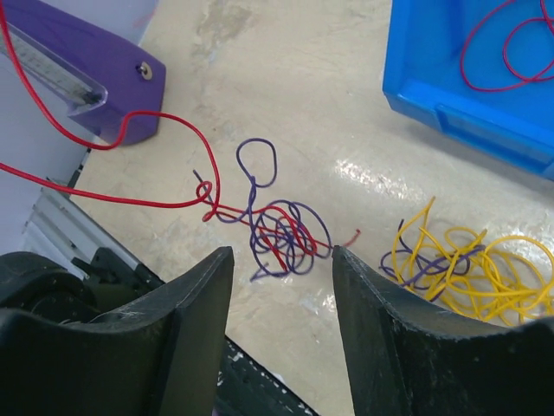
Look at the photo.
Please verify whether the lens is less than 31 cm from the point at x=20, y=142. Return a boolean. False
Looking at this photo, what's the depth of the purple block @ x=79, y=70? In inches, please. I'd estimate 13.8 in.
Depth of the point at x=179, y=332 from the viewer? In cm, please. Somewhere near 7.6 cm.
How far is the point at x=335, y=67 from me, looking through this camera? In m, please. 0.320 m, roughly.
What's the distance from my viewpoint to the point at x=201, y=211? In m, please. Looks like 0.365 m.
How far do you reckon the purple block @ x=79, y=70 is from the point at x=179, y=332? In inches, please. Close to 14.9 in.
